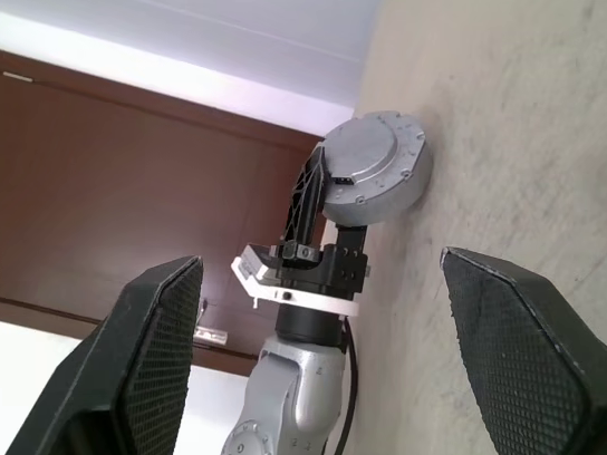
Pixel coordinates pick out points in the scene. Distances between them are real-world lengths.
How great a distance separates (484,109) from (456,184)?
0.044m

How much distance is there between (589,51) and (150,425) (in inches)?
7.76

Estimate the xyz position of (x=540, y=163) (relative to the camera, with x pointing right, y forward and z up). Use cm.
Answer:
(9.9, 18.7, 2.7)

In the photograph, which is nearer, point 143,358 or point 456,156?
point 143,358

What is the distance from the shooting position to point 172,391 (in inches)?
3.01

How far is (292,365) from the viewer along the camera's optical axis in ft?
0.924

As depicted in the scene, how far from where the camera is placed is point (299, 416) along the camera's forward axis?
27.2cm

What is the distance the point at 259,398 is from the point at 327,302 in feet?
0.250

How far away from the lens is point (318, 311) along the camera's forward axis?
283 mm

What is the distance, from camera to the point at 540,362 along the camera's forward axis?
68 millimetres

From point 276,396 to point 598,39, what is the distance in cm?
24.5

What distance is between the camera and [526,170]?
196 mm

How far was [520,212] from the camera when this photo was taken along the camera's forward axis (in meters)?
0.193

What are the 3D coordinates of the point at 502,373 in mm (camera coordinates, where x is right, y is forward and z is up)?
(35, 79, -26)

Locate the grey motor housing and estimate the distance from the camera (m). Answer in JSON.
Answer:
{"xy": [374, 167], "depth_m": 0.283}

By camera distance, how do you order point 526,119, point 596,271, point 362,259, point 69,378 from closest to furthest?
point 69,378 → point 596,271 → point 526,119 → point 362,259

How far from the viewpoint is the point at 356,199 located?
11.22 inches

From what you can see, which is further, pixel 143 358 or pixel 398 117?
pixel 398 117
